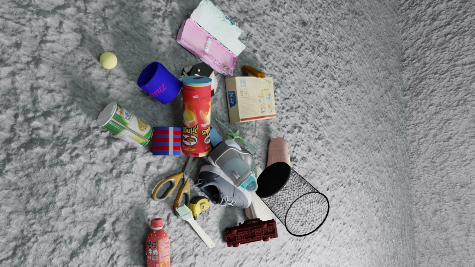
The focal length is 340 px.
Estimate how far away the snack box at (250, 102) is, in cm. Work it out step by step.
Edge pixels: (227, 99), (274, 99)
True span across the view ≈ 16.9 cm
Span in the image = 274 - 227 = 47 px
Distance from the camera = focal length · true span / span in the image = 340 · 16.9 / 47 = 122.3 cm
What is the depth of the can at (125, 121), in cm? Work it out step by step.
Edge pixels: (100, 112), (149, 141)
True span across the view ≈ 14.0 cm
Span in the image = √((149 - 100)² + (141 - 112)²) = 57 px
Distance from the camera = focal length · true span / span in the image = 340 · 14.0 / 57 = 83.5 cm
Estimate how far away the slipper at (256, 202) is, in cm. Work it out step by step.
Edge pixels: (255, 166), (267, 220)
True span across the view ≈ 19.7 cm
Span in the image = √((267 - 255)² + (220 - 166)²) = 55 px
Distance from the camera = focal length · true span / span in the image = 340 · 19.7 / 55 = 121.8 cm
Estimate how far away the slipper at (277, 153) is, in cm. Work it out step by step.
Edge pixels: (277, 137), (277, 162)
True span across the view ≈ 9.6 cm
Span in the image = 162 - 137 = 25 px
Distance from the camera = focal length · true span / span in the image = 340 · 9.6 / 25 = 130.6 cm
